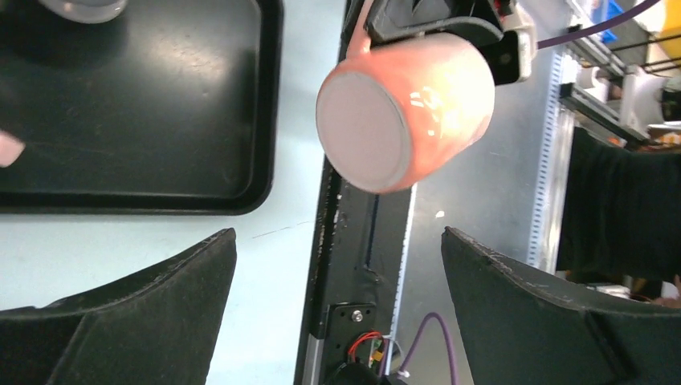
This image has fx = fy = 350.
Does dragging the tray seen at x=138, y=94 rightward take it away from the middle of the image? no
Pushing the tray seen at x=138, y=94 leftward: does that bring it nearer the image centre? no
